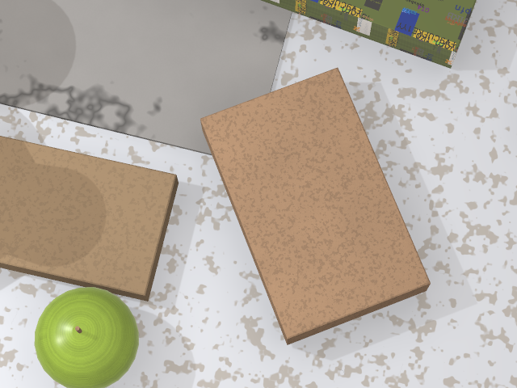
(1) I'd like the distance from the camera to pixel (513,22).
1) 16 inches
2) 34 inches
Solution: 2
(2) How long would a straight line from the box @ (313,205) to pixel (63,230) be?
1) 4 inches
2) 6 inches
Solution: 2
(3) Distance of the box @ (313,205) from the lens?
1) 52 inches
2) 32 inches
Solution: 2
(4) need distance pixel (513,22) to pixel (421,18)
1) 2 inches
2) 3 inches
3) 5 inches
Solution: 2
